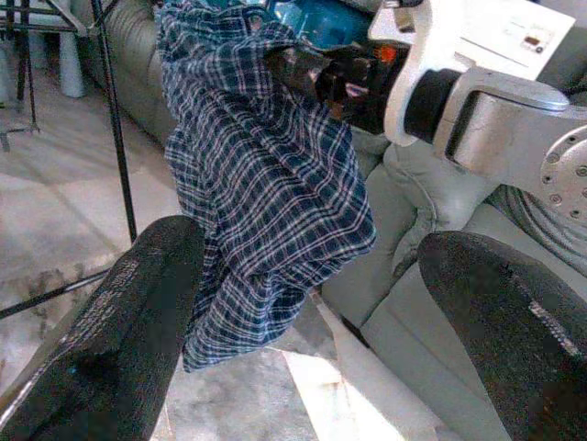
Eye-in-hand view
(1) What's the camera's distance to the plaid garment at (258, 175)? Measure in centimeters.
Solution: 32.9cm.
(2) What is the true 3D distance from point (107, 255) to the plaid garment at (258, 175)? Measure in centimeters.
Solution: 77.2cm.
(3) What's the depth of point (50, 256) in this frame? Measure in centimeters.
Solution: 90.3cm.
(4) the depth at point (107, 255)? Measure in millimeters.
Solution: 944mm.
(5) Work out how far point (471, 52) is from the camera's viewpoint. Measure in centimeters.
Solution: 85.0cm.
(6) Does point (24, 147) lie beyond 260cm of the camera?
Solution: No.
